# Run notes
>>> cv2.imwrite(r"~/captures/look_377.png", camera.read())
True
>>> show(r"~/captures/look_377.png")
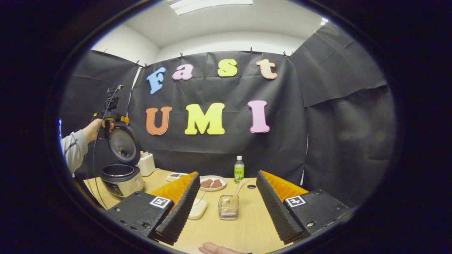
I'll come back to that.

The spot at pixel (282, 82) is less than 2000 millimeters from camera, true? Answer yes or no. Yes.
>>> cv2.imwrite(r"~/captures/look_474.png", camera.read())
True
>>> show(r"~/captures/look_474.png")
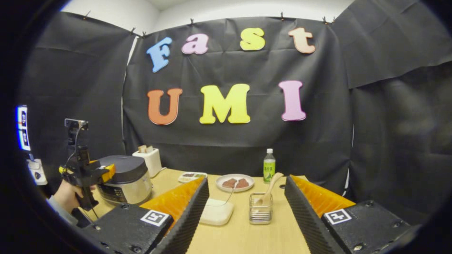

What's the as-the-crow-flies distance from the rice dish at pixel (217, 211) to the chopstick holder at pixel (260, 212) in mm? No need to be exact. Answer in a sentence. The distance of the rice dish at pixel (217, 211) from the chopstick holder at pixel (260, 212) is about 146 millimeters.
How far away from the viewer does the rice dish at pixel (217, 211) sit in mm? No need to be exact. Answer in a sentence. The rice dish at pixel (217, 211) sits 449 millimeters from the camera.
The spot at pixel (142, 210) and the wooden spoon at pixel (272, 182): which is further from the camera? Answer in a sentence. Of the spot at pixel (142, 210) and the wooden spoon at pixel (272, 182), the more remote from the camera is the wooden spoon at pixel (272, 182).
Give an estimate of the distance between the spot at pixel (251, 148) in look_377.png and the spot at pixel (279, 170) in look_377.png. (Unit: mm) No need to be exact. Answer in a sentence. The distance separating the spot at pixel (251, 148) in look_377.png and the spot at pixel (279, 170) in look_377.png is roughly 373 millimeters.
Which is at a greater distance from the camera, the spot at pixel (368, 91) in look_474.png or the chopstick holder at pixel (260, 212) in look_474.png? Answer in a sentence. Checking the spot at pixel (368, 91) in look_474.png against the chopstick holder at pixel (260, 212) in look_474.png, the farther from the camera turns out to be the spot at pixel (368, 91) in look_474.png.
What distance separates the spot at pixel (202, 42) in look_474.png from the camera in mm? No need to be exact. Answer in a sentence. The distance from the camera to the spot at pixel (202, 42) in look_474.png is 1086 millimeters.
